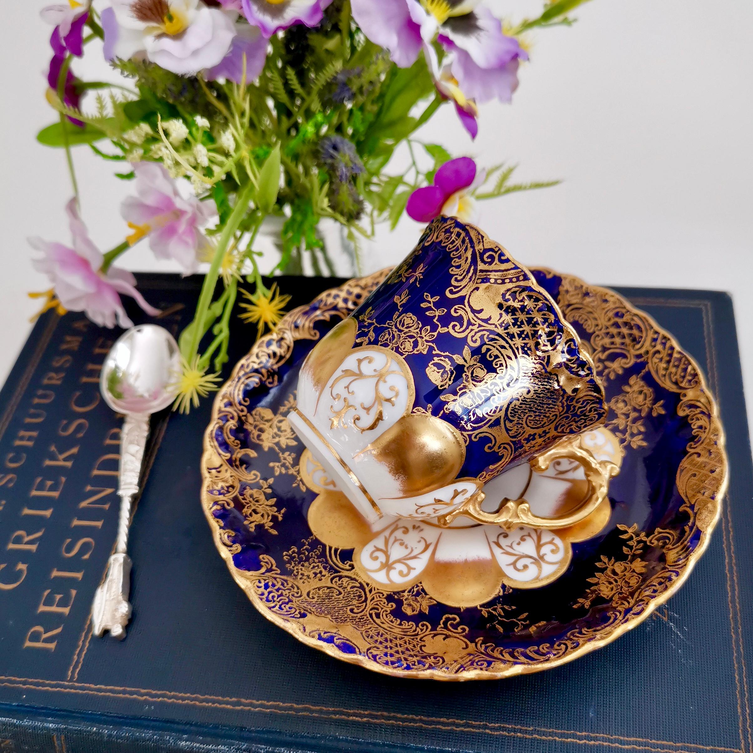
[request] Looking at this photo, what's the depth of the surface at <557, 425>? A rough figure will do.
[reply] About 22 centimetres.
[request] If I'm looking through this camera, how far away is the porcelain saucer? A rough figure will do.
[reply] About 23 centimetres.
[request] depth check: the demitasse teacup at <449, 386> beyond the silver spoon?
[reply] Nope.
[request] Please tell me the depth of the spoon bowl as seen from the camera. A rough figure will do.
[reply] About 27 centimetres.
[request] Measure the silver spoon at <137, 401> to the porcelain saucer at <462, 562>, straight line. A rough figure will do.
[reply] About 9 centimetres.
[request] What is the direct line distance between the surface at <557, 425> and the surface at <13, 644>? A rough figure will do.
[reply] About 13 centimetres.
